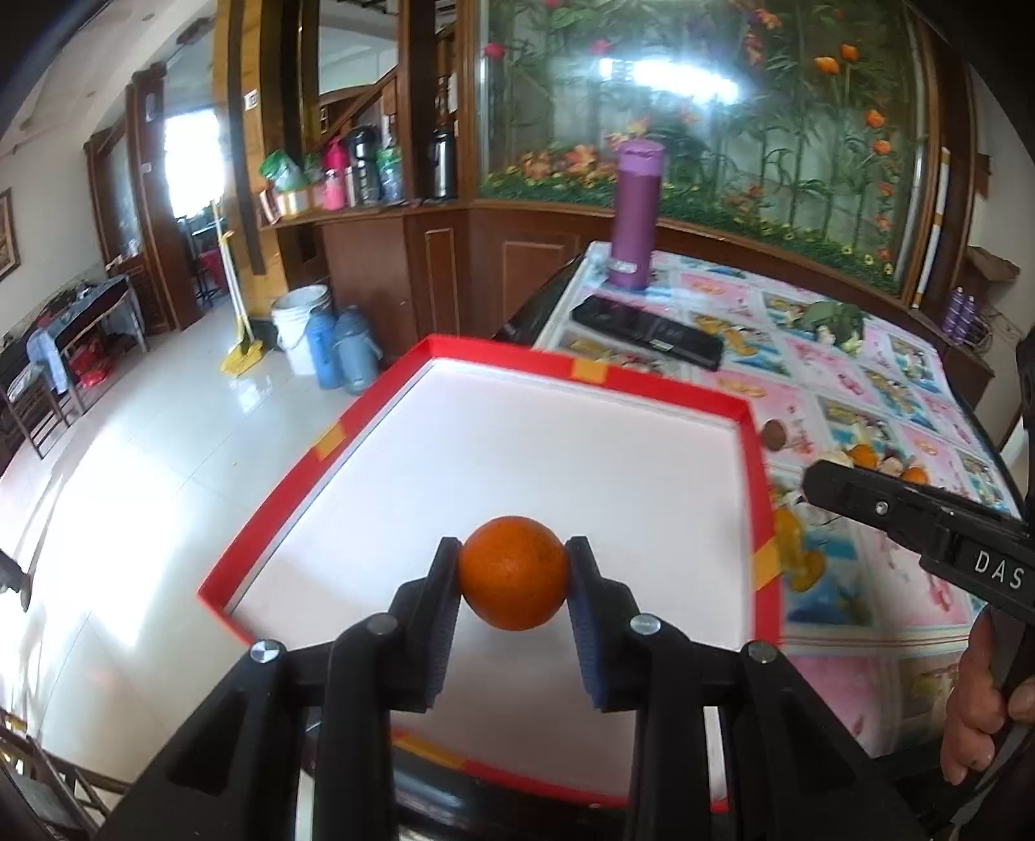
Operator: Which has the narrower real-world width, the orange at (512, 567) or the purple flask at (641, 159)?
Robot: the orange
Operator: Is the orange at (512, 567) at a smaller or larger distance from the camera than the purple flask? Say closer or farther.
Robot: closer
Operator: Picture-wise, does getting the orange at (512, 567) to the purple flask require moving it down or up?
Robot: up
